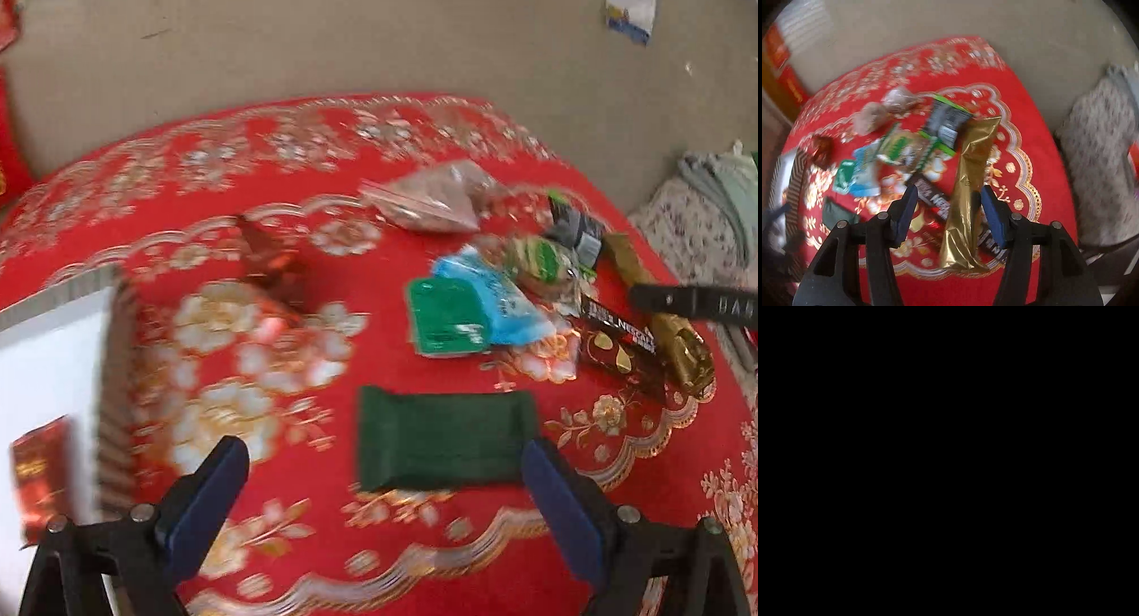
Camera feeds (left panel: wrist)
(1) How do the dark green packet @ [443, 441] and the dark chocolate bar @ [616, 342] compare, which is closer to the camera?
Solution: Going with the dark green packet.
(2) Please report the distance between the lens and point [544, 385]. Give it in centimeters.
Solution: About 18.8 cm from the camera.
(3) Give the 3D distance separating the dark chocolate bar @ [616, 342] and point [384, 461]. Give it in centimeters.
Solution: approx 17.7 cm
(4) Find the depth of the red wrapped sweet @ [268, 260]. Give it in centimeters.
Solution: The camera is 18.3 cm from the red wrapped sweet @ [268, 260].
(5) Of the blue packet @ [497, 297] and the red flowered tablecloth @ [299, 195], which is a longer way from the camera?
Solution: The red flowered tablecloth, by depth.
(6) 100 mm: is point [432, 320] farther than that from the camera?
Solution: Yes.
